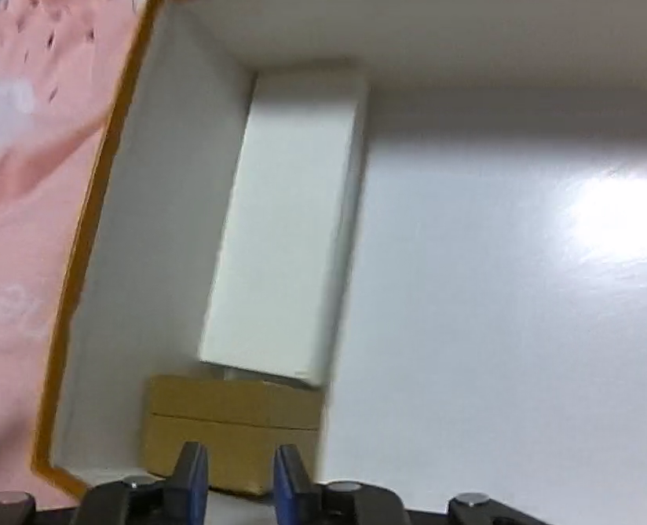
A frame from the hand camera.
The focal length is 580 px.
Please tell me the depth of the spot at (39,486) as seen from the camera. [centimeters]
around 22.0 cm

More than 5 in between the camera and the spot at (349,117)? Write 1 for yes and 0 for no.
1

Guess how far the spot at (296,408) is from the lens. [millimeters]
around 240 mm

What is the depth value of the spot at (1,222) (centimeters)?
around 31.6 cm

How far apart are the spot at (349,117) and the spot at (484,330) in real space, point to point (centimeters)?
around 12.0 cm

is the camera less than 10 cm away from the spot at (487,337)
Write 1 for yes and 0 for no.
0

